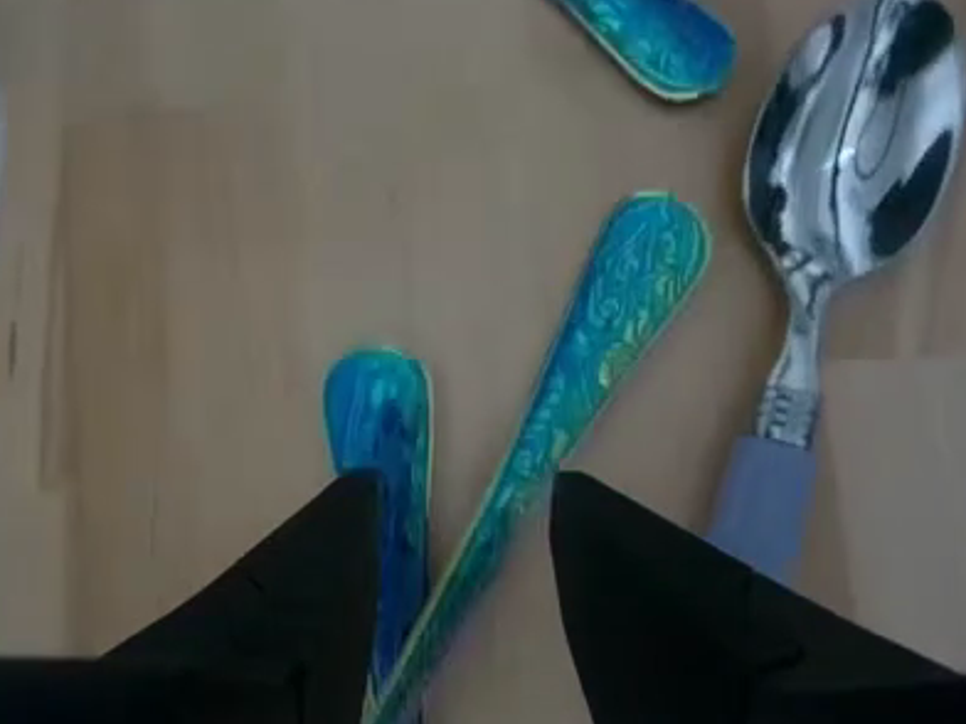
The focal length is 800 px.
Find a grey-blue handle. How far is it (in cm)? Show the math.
Location: (765, 488)
Endpoints: (720, 496), (806, 519)
Size in the image = √((806 - 720)² + (519 - 496)²) = 89 px
Actual size ≈ 1.4 cm
Depth = focal length × actual size / size in the image = 800 × 1.4 / 89 = 12.6 cm
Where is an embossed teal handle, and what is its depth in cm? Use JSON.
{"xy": [651, 249], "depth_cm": 14.5}
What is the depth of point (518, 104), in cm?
15.3
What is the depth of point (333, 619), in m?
0.069
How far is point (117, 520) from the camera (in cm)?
14.3
